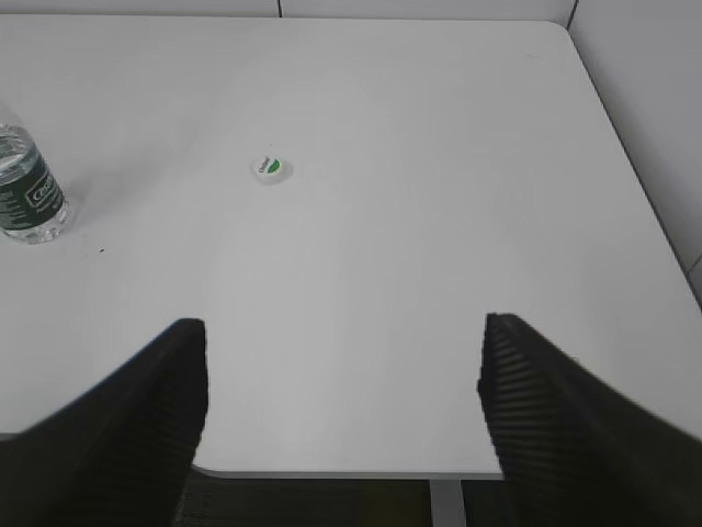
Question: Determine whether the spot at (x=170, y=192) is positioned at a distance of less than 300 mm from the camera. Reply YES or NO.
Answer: NO

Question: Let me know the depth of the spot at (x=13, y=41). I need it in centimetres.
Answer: around 68.0 cm

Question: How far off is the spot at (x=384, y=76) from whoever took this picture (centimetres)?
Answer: around 64.0 cm

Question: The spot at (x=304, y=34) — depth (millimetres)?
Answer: around 694 mm

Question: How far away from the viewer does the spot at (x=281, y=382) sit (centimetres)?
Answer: around 40.5 cm

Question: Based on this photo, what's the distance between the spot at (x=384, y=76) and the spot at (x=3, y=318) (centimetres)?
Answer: around 45.8 cm

